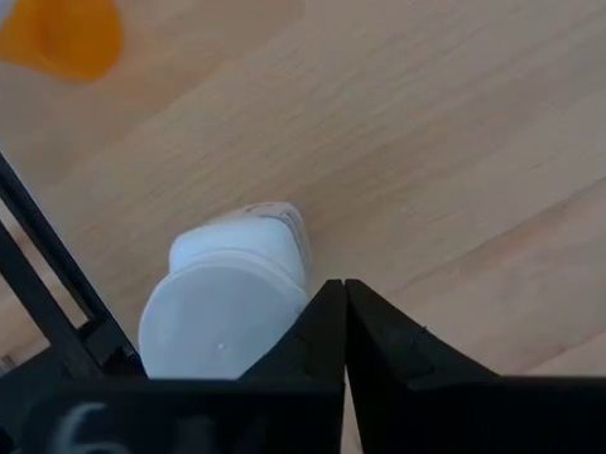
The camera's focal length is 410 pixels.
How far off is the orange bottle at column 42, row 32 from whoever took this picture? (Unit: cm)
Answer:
12.8 centimeters.
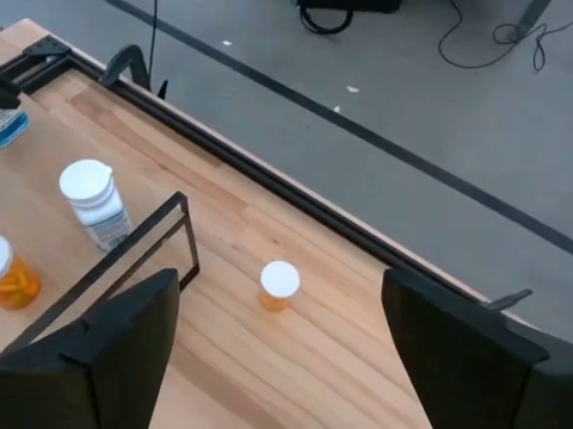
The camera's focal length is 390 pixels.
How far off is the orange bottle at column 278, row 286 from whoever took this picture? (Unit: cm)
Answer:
44.4 centimeters.
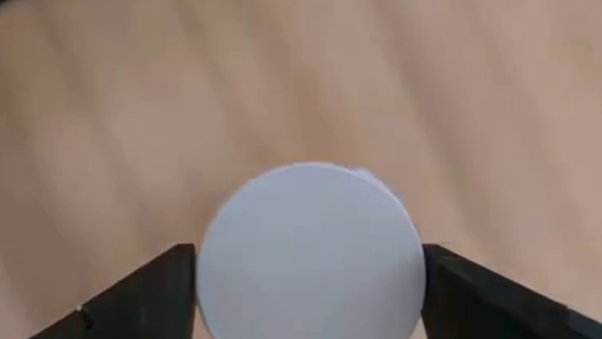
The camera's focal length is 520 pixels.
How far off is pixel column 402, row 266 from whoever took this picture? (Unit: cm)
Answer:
10.0 centimeters.
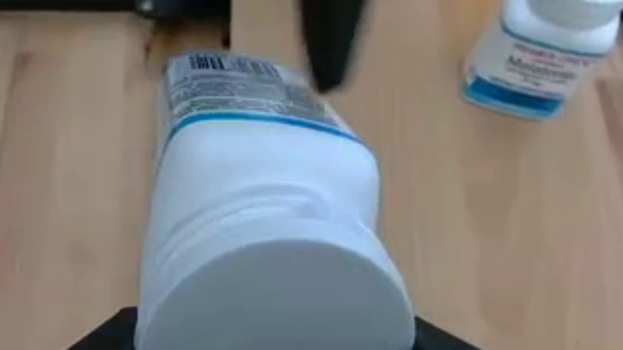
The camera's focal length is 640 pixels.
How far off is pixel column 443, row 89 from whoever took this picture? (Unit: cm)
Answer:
35.7 centimeters.
